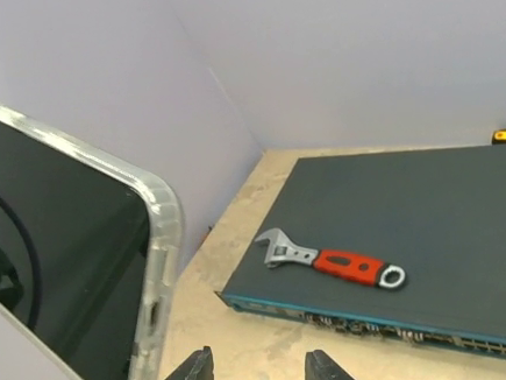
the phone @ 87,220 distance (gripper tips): 61 millimeters.
